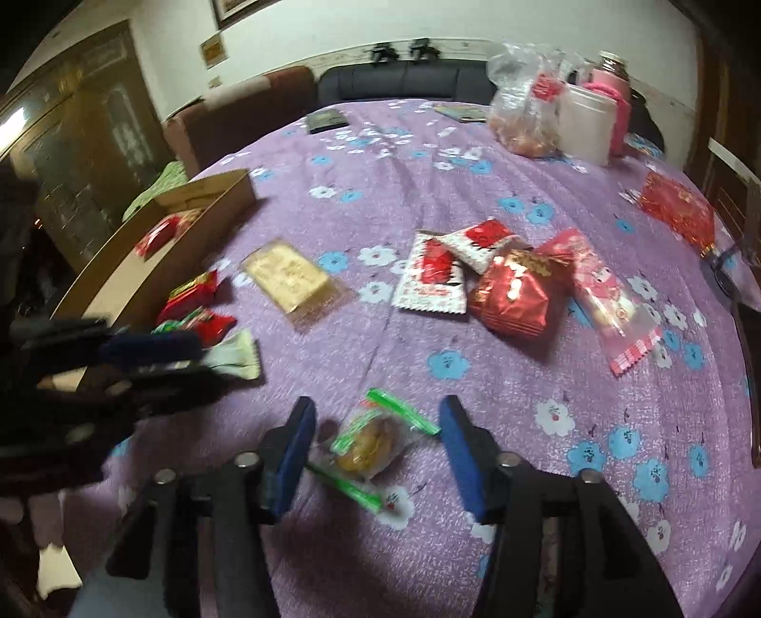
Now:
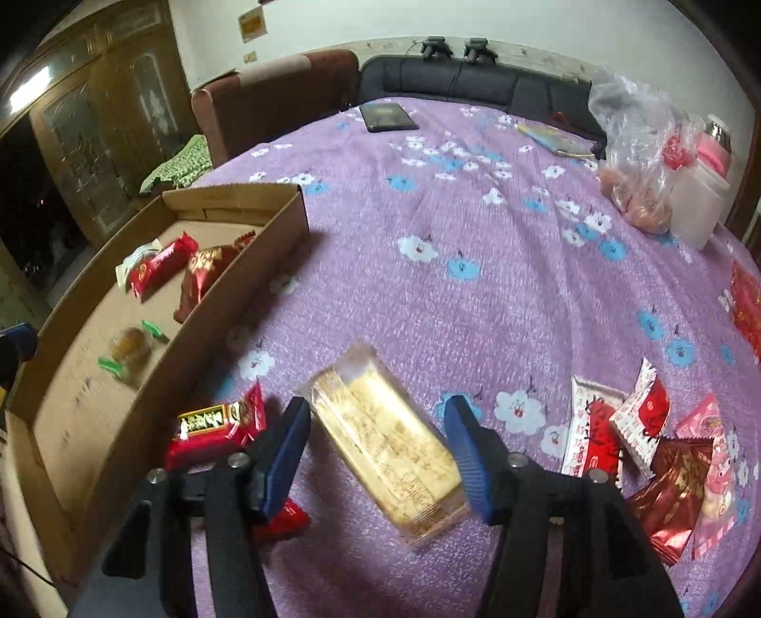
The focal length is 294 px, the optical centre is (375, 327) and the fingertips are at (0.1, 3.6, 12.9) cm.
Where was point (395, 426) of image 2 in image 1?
[289, 263]
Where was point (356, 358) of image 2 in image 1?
[273, 242]
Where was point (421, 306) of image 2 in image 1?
[320, 218]
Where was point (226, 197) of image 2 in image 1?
[200, 188]
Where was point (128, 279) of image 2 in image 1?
[135, 249]
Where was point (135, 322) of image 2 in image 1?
[141, 271]
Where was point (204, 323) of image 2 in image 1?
[186, 253]
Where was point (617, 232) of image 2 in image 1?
[489, 156]
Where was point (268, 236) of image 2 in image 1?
[227, 199]
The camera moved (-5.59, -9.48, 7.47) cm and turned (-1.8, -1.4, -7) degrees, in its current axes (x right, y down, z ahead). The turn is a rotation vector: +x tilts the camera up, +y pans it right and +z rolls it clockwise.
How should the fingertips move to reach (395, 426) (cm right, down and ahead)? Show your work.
In image 1: (289, 263)
Lens distortion: small
Corrected for the turn = (289, 263) rotated by (1.8, 1.4, 7) degrees = (305, 244)
Disparity in y = 244 - 426 = -182 px
Pixels from centre = 244 - 327 = -83 px
Depth = (focal length * move down - pixels from centre * move ahead) / disparity = (294 * (-9.48) - (-83) * 7.47) / (-182) = (-2787.12 - (-620.01)) / (-182) = -2167.11 / (-182) = 11.9 cm
Right of the camera ≈ 0.9 cm
Down from the camera ≈ 4.2 cm
From the fingertips = (right, down, depth) - fingertips = (0.9, 4.2, 11.9) - (0.1, 3.6, 12.9) = (0.8, 0.6, -1.0) cm
Between the fingers? yes
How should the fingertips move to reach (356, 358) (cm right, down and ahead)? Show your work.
In image 1: (273, 242)
Lens distortion: too large to triangulate
Depth by eye ≈ 13.8 cm
Right of the camera = (x - centre x) * depth / focal length = (356 - 375) * 13.8 / 294 = -0.9 cm
Down from the camera = (y - centre y) * depth / focal length = (358 - 327) * 13.8 / 294 = 1.5 cm
From the fingertips = (right, down, depth) - fingertips = (-0.9, 1.5, 13.8) - (0.1, 3.6, 12.9) = (-1.0, -2.1, 0.9) cm
Between the fingers? no
